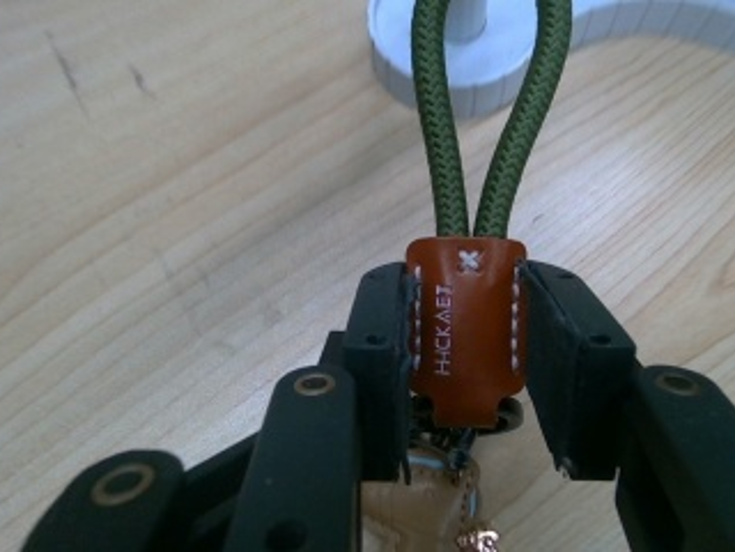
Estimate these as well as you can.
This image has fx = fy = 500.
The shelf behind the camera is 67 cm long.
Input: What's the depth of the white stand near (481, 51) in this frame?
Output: about 15.5 centimetres
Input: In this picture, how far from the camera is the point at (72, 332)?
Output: about 15.8 centimetres
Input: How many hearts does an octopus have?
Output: An octopus has three hearts.
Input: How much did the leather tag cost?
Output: Can't tell from the photo.
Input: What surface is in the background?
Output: A light wood-grain surface.
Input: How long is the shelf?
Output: The shelf is 67 cm long.
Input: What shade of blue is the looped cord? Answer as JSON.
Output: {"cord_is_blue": false, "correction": "The looped cord is green."}
